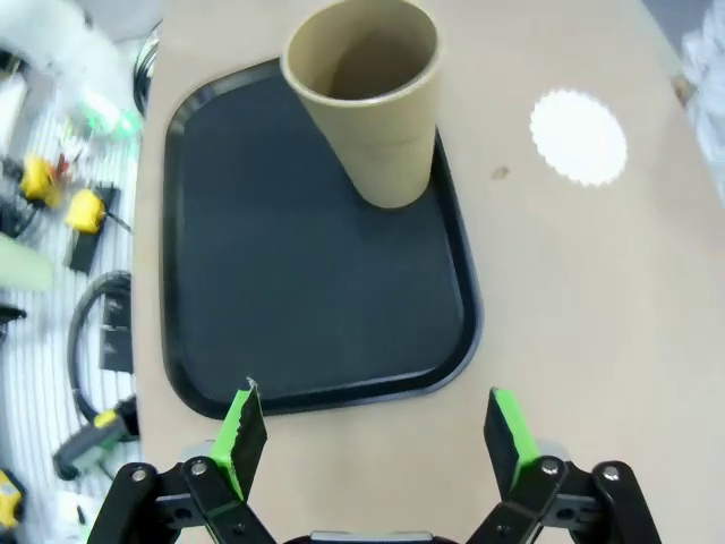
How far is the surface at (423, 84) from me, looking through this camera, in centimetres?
approx. 17.6 cm
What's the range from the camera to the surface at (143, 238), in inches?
approx. 14.3 in
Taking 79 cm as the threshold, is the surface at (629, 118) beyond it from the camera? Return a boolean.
false
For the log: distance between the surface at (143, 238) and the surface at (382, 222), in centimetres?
approx. 23.5 cm
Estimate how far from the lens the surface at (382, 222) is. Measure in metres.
approx. 0.331 m
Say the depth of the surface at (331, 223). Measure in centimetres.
approx. 33.7 cm
